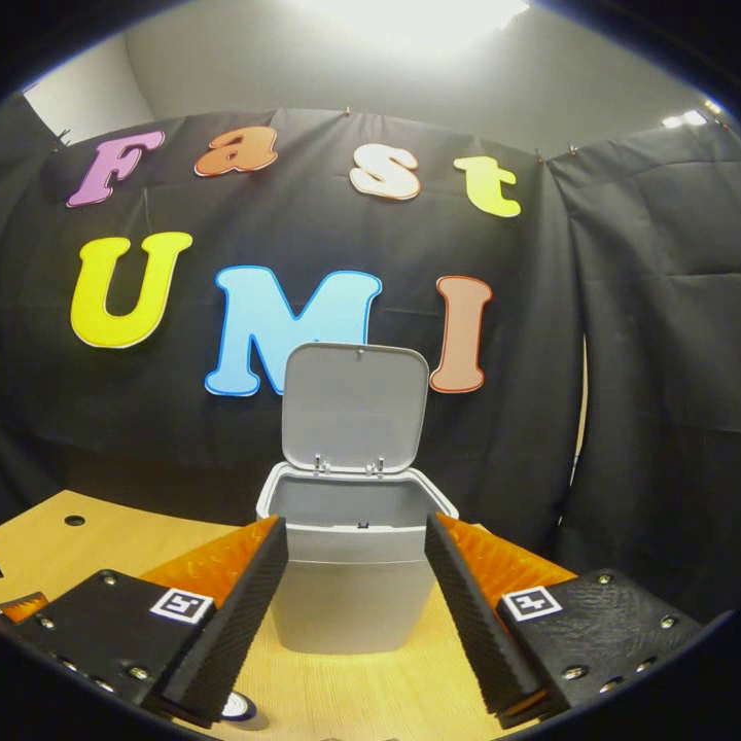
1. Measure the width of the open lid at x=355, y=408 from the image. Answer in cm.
18.7 centimetres.
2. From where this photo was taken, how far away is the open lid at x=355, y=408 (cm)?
42.1 centimetres.
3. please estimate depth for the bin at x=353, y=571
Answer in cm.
25.5 centimetres.
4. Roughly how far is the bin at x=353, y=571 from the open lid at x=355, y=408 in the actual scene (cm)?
23.1 centimetres.
